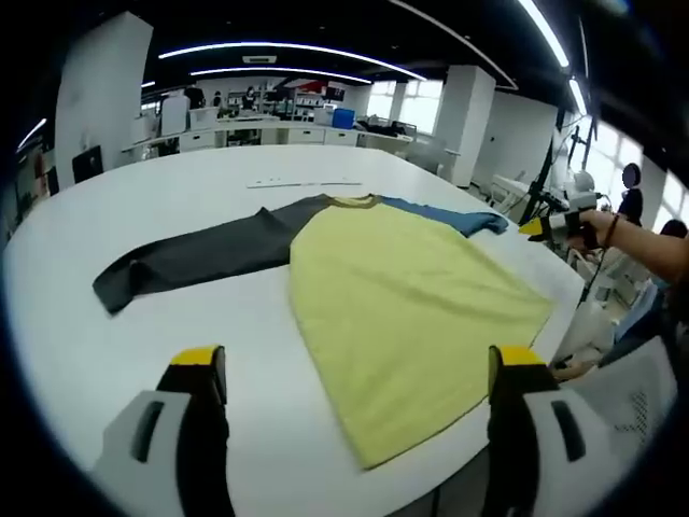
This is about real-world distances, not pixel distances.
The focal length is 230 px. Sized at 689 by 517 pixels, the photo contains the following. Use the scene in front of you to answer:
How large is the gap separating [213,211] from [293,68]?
681.8cm

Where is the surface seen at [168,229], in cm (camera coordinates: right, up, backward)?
(-31.4, 3.7, -28.5)

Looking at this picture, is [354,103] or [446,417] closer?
[446,417]

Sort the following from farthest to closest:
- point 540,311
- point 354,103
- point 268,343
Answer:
point 354,103
point 540,311
point 268,343

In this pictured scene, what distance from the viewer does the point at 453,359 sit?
0.20m

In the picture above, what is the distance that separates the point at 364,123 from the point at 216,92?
486.3 cm

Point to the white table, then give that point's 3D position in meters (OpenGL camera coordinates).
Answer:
[215, 171], at (-0.403, 0.233, -0.538)

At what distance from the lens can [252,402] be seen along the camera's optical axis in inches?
5.29

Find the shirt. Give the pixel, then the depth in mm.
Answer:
[410, 302], 254 mm

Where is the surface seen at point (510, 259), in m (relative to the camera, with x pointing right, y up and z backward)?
(0.330, -0.014, -0.400)

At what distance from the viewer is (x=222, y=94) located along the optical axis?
4.30 metres

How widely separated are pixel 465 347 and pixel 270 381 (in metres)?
0.20

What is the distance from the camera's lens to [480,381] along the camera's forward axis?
174mm

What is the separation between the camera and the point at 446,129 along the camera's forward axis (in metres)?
3.85

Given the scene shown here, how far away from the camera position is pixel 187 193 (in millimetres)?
405

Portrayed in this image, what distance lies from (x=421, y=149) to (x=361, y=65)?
4.58 meters

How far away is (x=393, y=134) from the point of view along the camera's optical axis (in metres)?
2.76

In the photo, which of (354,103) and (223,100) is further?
(354,103)

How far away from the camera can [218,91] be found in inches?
163.51
